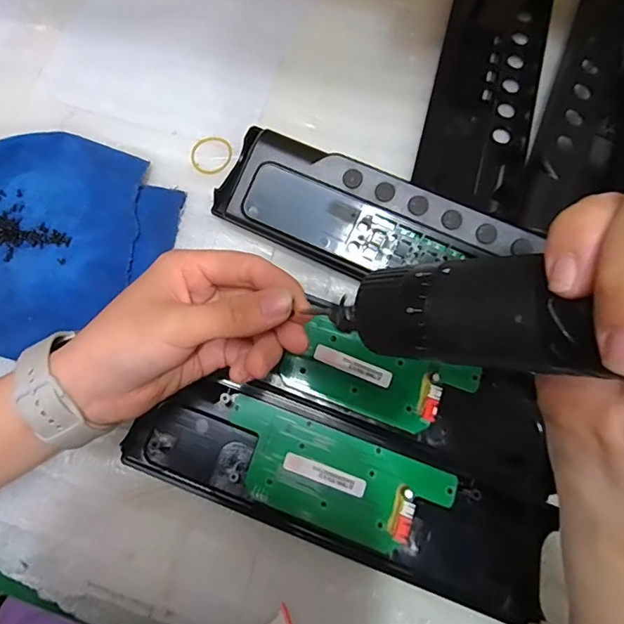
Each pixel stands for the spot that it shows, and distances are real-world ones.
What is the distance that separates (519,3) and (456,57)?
7.3cm

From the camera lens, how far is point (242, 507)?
30.0 cm

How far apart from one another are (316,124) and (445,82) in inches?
3.93

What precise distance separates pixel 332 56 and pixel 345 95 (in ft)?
0.12

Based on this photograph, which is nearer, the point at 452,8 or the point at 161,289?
the point at 161,289

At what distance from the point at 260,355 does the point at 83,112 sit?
25.3 cm

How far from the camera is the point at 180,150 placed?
346 mm

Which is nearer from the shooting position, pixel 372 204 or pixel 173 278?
pixel 173 278

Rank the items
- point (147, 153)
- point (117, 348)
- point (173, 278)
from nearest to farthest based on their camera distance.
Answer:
point (117, 348)
point (173, 278)
point (147, 153)

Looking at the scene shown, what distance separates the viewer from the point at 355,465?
30.8 cm

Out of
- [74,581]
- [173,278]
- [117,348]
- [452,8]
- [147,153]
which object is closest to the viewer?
[117,348]

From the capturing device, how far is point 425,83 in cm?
36.9

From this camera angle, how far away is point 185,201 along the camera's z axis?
1.108 ft

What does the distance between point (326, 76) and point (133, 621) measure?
0.39m

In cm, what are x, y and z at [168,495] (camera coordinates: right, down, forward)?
(-9.1, 11.3, 30.1)

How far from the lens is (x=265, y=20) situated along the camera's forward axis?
1.225ft

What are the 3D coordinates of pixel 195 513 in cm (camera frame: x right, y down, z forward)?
(-7.3, 12.3, 30.1)

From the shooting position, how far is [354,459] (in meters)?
0.31

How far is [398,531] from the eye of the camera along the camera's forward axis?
0.30m

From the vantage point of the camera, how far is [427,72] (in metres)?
0.37

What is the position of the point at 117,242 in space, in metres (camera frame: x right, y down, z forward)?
(-0.135, -0.048, 0.320)

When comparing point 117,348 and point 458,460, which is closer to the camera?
point 117,348

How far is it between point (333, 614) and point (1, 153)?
36.9 centimetres
